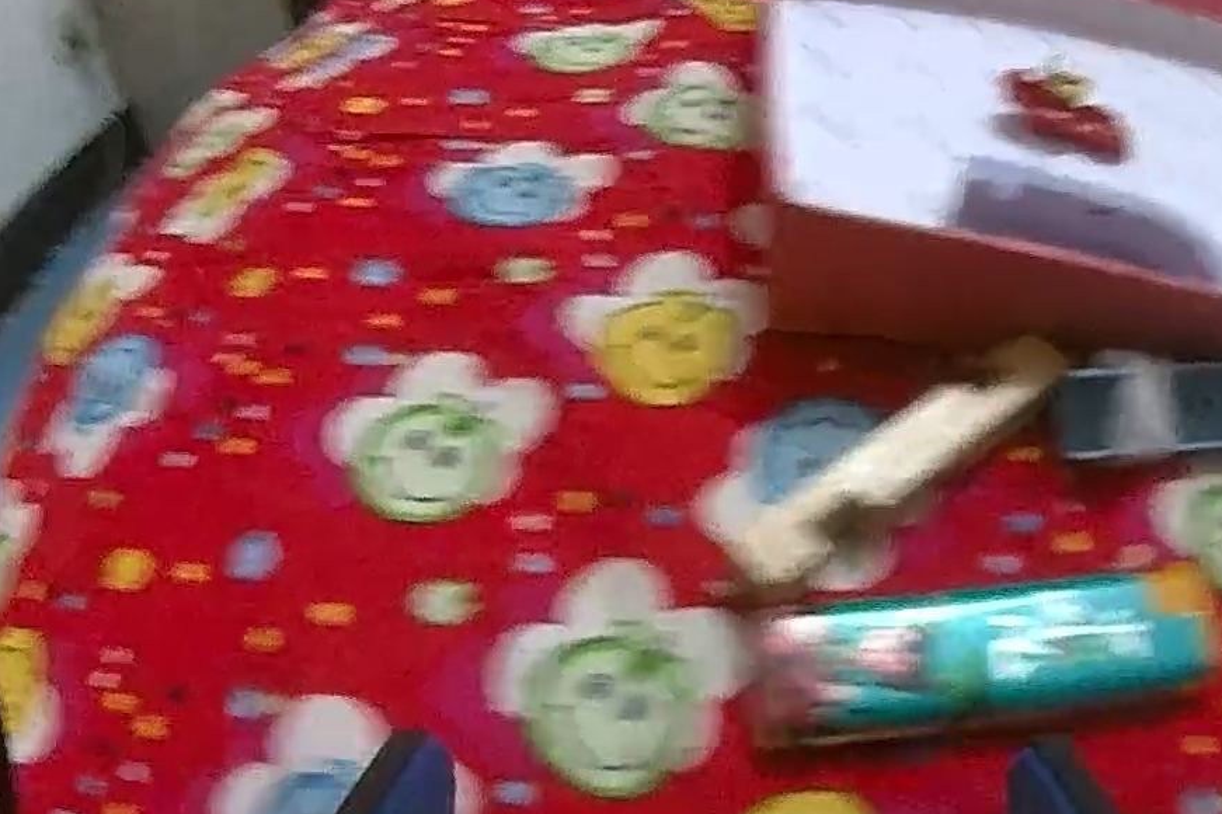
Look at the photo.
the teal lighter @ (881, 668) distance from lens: 0.13 metres
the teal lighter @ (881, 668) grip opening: 0.02 metres
